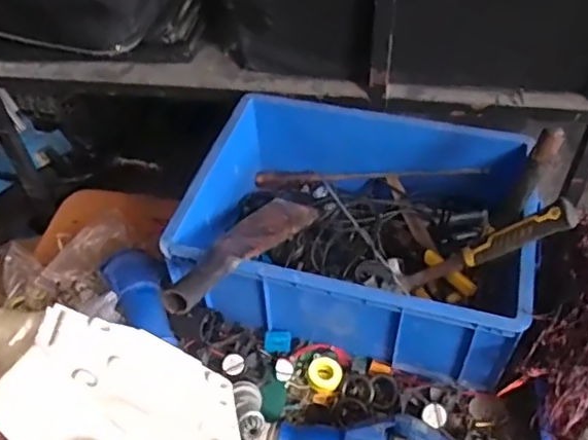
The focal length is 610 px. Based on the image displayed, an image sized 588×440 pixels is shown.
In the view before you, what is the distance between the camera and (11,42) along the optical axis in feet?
3.50

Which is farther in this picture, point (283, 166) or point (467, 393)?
point (283, 166)

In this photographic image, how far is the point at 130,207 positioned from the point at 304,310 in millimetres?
393

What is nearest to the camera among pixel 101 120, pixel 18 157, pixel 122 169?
pixel 18 157

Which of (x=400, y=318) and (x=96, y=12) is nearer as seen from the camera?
(x=400, y=318)

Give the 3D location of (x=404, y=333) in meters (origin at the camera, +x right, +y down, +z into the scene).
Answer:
(0.145, 0.150, 0.794)

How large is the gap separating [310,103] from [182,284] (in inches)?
18.93

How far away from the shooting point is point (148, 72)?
1074mm

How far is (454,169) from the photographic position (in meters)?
1.02

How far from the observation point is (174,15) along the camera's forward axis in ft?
3.54

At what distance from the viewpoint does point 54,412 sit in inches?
7.79

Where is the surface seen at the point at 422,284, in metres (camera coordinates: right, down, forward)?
(0.191, 0.095, 0.895)

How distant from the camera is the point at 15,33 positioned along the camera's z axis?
102.8cm

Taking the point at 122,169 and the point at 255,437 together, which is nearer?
the point at 255,437

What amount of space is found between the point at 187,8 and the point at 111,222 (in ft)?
1.34

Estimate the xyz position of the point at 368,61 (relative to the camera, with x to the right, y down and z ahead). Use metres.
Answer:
(0.120, -0.258, 0.982)

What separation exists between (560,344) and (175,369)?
2.062ft

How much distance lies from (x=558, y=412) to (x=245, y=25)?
2.463 ft

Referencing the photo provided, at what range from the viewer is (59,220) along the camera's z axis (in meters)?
1.09

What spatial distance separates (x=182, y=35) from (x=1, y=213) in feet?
2.64

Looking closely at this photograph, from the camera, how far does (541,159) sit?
789 millimetres

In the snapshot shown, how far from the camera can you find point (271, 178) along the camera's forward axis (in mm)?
1118

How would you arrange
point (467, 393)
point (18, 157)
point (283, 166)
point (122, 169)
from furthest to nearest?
point (122, 169) → point (18, 157) → point (283, 166) → point (467, 393)
